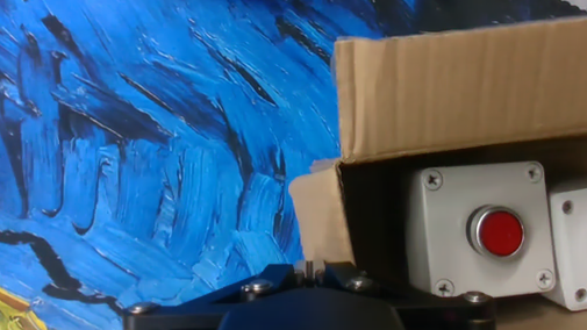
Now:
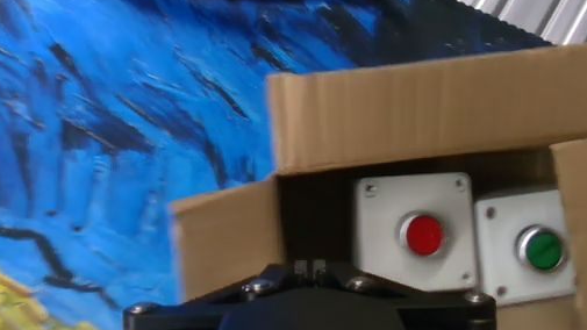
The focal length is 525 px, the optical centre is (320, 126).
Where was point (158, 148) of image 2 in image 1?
[173, 137]
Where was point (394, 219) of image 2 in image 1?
[463, 215]
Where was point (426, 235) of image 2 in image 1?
[502, 233]
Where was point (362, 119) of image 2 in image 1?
[447, 95]
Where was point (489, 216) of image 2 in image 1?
[566, 211]
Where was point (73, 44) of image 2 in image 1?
[72, 18]
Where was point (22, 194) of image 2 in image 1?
[14, 191]
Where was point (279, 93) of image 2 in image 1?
[349, 62]
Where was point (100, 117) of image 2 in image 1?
[105, 102]
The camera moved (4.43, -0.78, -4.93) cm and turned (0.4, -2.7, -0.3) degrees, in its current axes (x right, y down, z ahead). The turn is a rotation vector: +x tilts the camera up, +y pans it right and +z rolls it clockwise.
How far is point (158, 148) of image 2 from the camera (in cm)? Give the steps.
Same point in image 1: (173, 137)
Lens distortion: small
Without the rotation = (173, 137) rotated by (-0.4, 2.7, 0.3) degrees = (199, 140)
Parallax in x = 199 - 158 = 41 px
Pixels from centre = 199 - 320 = -121 px
Depth = (focal length * move right - pixels from centre * move ahead) / parallax = (525 * 4.43 - (-121) * (-4.93)) / 41 = (2325.75 - 596.53) / 41 = 1729.22 / 41 = 42.2 cm
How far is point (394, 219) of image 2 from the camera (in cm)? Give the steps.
Same point in image 1: (463, 215)
Lens distortion: small
Without the rotation = (463, 215) rotated by (-0.4, 2.7, 0.3) degrees = (490, 221)
Parallax in x = 490 - 394 = 96 px
Pixels from centre = 490 - 320 = 170 px
Depth = (focal length * move right - pixels from centre * move ahead) / parallax = (525 * 4.43 - 170 * (-4.93)) / 96 = (2325.75 - (-838.1)) / 96 = 3163.85 / 96 = 33.0 cm
